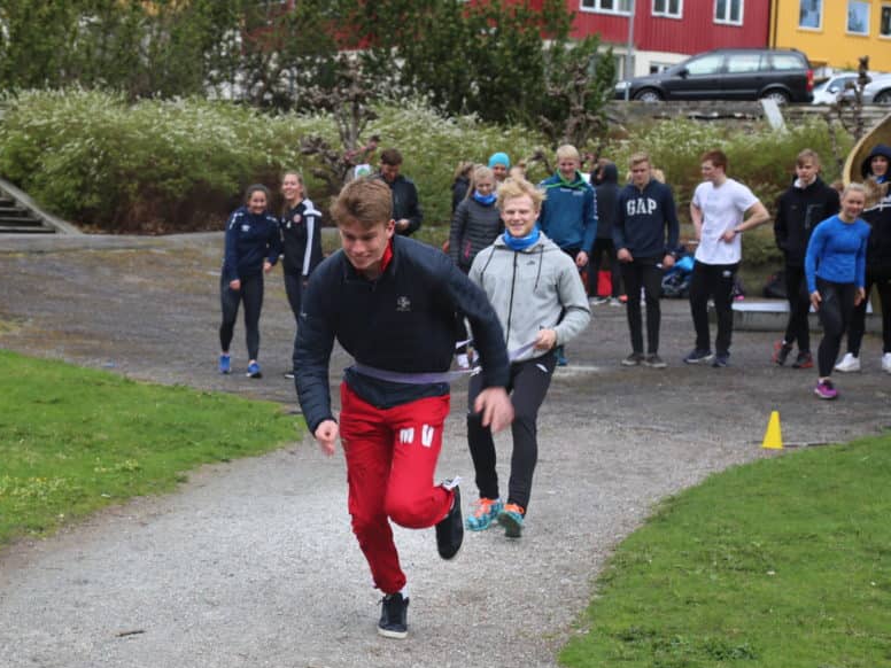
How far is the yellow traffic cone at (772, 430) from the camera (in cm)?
1091.4
